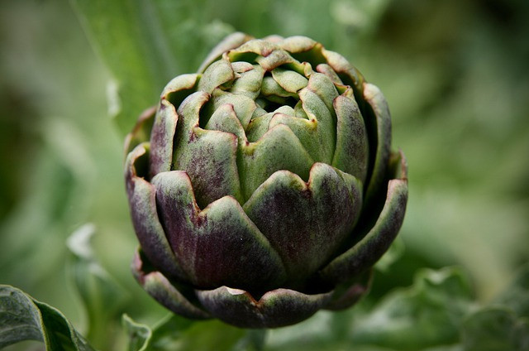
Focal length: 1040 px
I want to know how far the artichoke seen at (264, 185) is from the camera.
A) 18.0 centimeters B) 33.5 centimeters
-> B) 33.5 centimeters
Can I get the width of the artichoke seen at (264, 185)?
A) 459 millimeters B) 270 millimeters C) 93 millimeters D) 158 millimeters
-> C) 93 millimeters
